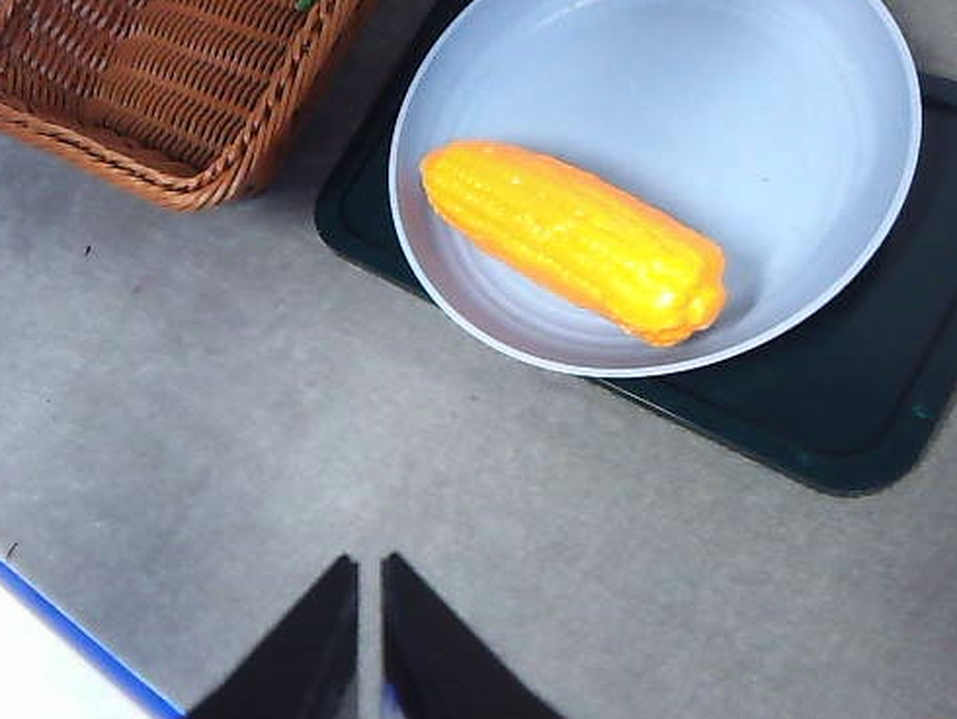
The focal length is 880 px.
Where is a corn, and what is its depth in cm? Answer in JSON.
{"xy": [573, 233], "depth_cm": 31.9}
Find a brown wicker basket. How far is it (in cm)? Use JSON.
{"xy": [161, 69], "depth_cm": 47.5}
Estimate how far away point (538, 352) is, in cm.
34.2
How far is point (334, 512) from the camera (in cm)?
37.3
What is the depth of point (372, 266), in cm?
39.7
